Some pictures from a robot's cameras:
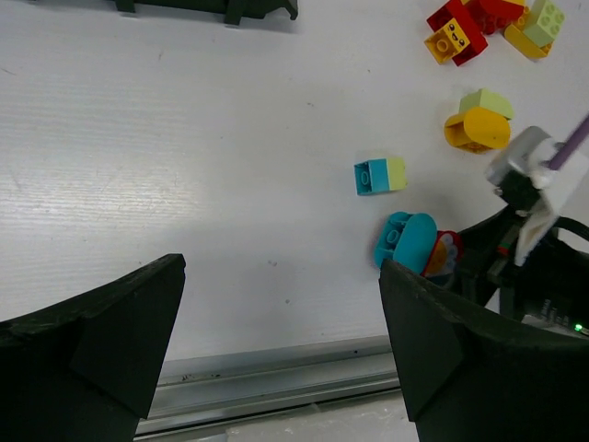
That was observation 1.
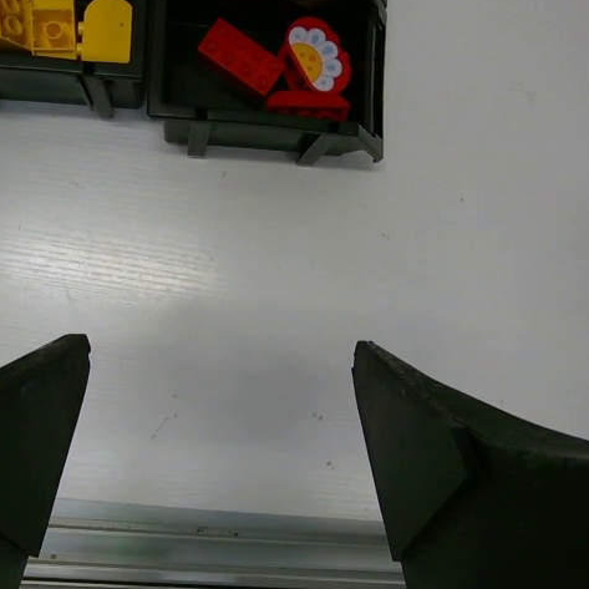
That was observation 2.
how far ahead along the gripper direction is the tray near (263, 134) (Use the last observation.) 23.3cm
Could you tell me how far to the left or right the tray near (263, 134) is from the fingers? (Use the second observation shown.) Right 2.2cm
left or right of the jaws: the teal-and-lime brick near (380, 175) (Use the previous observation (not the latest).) Right
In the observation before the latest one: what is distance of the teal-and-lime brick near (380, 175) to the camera 34.6cm
